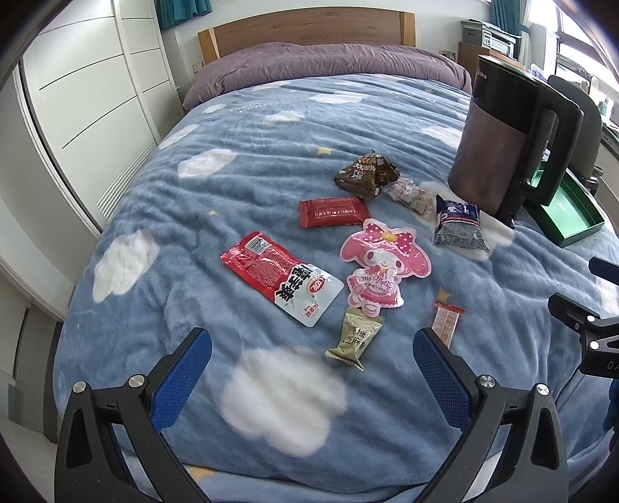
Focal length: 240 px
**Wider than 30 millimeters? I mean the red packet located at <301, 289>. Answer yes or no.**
Yes

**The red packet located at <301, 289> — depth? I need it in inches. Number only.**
9.8

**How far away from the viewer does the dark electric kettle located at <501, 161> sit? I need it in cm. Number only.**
21.7

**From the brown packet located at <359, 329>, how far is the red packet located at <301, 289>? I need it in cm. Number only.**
7.4

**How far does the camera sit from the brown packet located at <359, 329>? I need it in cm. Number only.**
21.0

